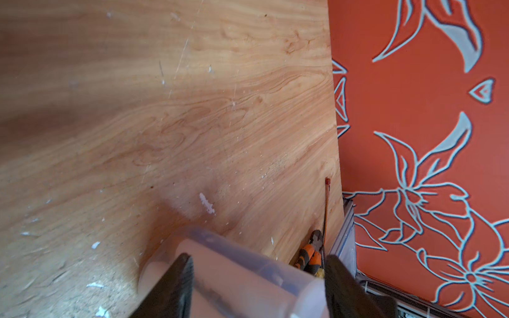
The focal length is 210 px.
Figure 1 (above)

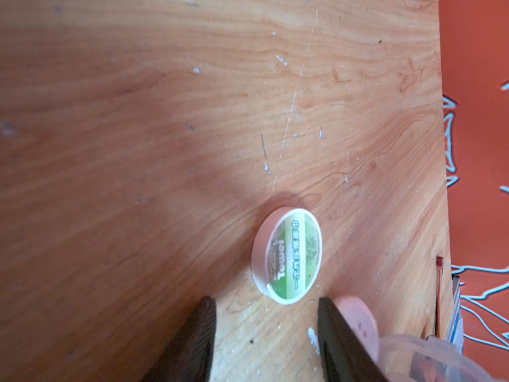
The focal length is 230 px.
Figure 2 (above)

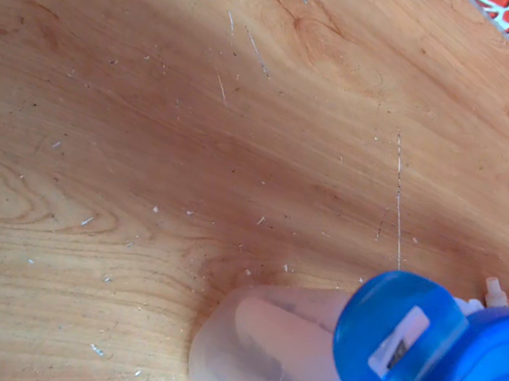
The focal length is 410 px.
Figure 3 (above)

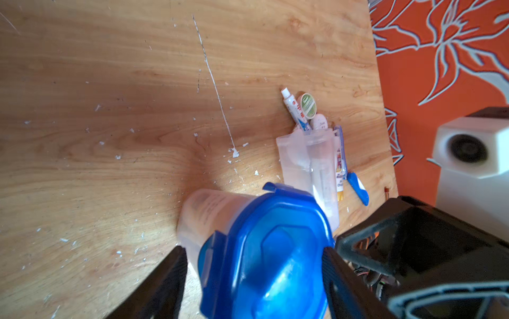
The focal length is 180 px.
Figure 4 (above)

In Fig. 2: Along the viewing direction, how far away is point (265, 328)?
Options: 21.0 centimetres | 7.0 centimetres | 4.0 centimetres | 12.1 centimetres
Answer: 12.1 centimetres
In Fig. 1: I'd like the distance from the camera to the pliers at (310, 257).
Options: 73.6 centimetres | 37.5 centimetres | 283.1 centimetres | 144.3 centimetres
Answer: 37.5 centimetres
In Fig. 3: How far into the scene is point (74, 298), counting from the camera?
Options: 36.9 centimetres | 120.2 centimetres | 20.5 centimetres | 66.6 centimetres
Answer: 20.5 centimetres
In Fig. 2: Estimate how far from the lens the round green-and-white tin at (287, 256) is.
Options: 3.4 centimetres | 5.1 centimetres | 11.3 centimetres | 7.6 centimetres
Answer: 11.3 centimetres
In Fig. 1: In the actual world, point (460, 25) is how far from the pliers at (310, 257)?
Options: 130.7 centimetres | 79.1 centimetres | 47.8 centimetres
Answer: 47.8 centimetres
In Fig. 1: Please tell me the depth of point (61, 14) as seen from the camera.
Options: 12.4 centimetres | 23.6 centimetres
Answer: 12.4 centimetres
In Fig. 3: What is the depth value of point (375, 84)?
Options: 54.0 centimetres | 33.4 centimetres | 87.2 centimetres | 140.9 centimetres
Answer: 33.4 centimetres
